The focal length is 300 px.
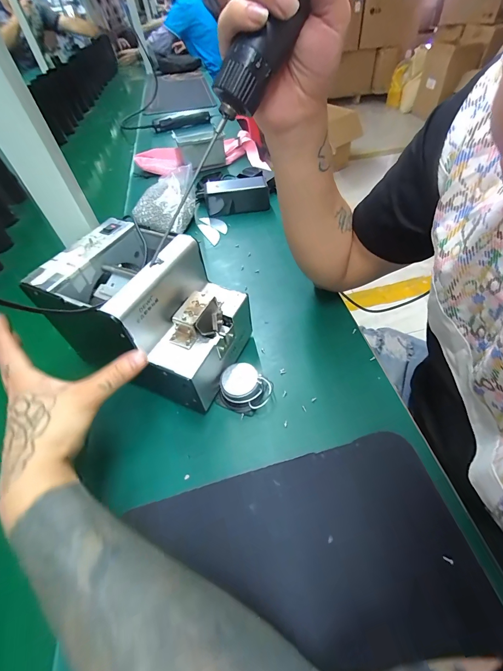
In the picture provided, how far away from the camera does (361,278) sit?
1.294 ft

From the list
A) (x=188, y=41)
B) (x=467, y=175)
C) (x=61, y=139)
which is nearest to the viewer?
(x=467, y=175)

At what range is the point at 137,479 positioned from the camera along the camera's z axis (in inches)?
12.81

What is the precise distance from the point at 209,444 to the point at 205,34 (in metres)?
2.66

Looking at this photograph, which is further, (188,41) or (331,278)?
(188,41)

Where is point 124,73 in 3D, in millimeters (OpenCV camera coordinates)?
(-777, -1623, 1779)

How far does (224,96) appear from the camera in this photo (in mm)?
195

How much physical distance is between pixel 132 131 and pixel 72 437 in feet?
3.57

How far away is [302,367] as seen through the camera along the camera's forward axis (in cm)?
38.4

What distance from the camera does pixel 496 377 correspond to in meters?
0.22

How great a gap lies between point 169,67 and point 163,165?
1.31 m

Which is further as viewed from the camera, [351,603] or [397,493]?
[397,493]

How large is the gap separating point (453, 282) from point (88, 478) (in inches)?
15.46

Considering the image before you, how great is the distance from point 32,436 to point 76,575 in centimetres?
9.8

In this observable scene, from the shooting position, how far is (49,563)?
0.656 feet

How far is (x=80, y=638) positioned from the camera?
0.596ft

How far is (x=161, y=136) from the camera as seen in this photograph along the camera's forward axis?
98.7 cm

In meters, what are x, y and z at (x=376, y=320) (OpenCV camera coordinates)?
(0.585, -0.076, 1.379)

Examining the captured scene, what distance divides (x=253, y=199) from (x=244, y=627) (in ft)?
2.00

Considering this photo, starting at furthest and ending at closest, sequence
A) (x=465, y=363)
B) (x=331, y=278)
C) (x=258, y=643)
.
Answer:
(x=331, y=278)
(x=465, y=363)
(x=258, y=643)

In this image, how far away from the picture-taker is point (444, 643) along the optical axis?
0.22 metres

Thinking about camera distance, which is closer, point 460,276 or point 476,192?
point 476,192

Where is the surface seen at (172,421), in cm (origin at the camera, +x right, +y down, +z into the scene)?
(-8.8, 9.4, 36.3)
